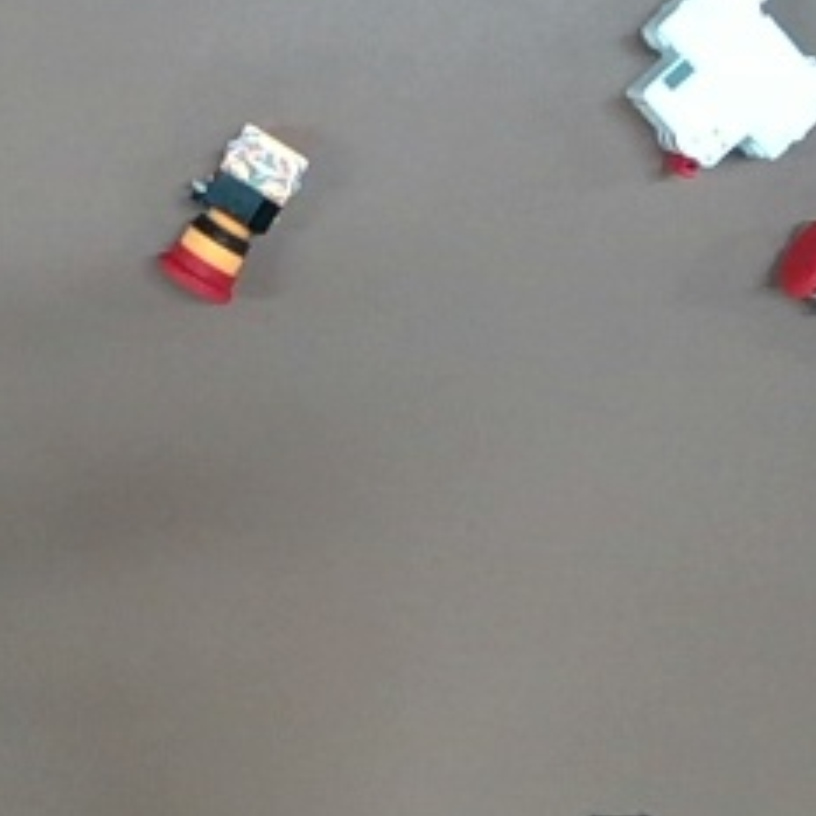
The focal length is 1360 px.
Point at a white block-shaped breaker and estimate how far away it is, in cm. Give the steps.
Pixel: (733, 82)
Opposite edges: (664, 7), (783, 149)
Size in the image = sqrt((783 - 664)^2 + (149 - 7)^2) = 185 px
Real size ≈ 8.0 cm
Depth = focal length * real size / size in the image = 1360 * 8.0 / 185 = 58.8 cm
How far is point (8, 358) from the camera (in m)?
0.64
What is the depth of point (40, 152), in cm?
62.1
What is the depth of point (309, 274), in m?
0.63
